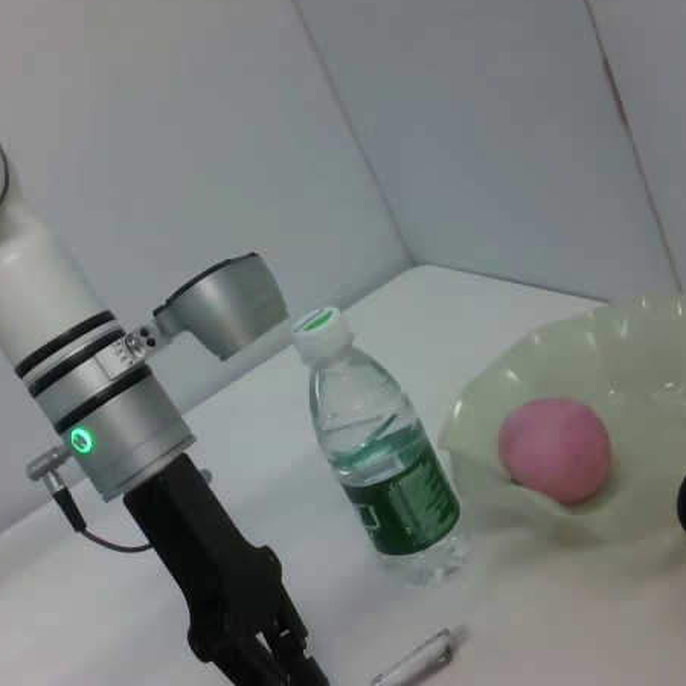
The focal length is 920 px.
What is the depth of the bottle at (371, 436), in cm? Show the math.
Physical size ≈ 18.0 cm
Edges: (307, 314), (446, 577)
Apparent size = √((446 − 307)² + (577 − 314)²) = 297 px
Distance = focal length × physical size / apparent size = 920 × 18.0 / 297 = 55.8 cm
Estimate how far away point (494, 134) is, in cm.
76.1
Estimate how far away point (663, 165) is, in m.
0.617
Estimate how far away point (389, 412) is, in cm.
52.5
